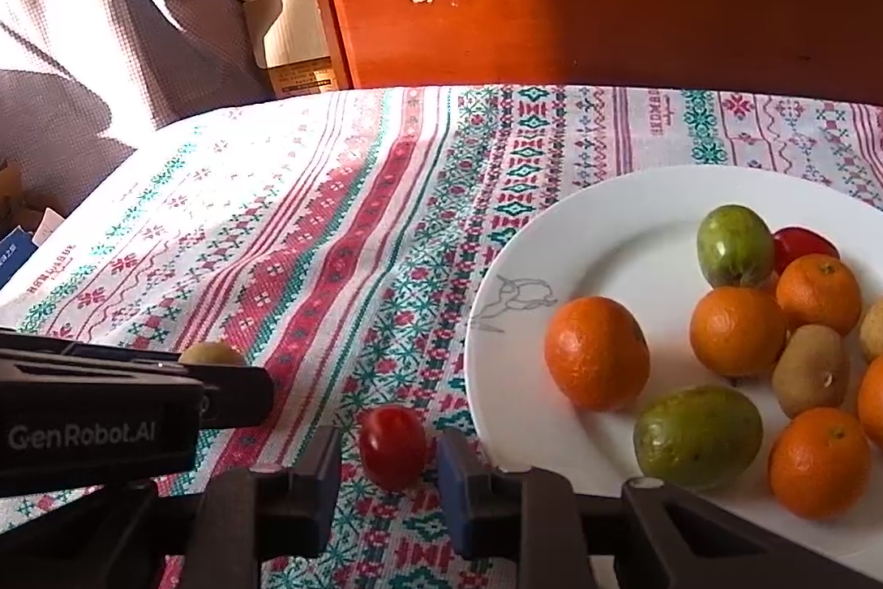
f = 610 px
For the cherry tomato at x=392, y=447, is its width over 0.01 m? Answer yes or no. Yes
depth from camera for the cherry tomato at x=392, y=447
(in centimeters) The camera is 16.8 cm from the cherry tomato at x=392, y=447.
